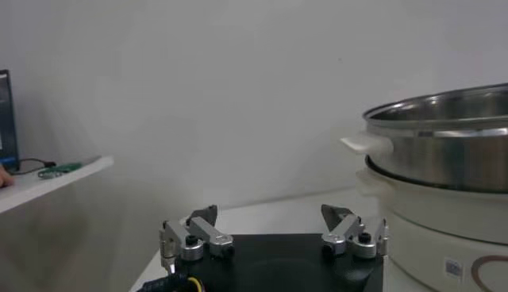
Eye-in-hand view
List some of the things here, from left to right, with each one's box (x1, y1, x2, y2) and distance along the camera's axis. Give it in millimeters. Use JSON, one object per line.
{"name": "black computer monitor", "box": [0, 70, 19, 170], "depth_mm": 629}
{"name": "stainless steel steamer pot", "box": [341, 83, 508, 193], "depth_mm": 255}
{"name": "white electric cooker", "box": [357, 168, 508, 292], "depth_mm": 293}

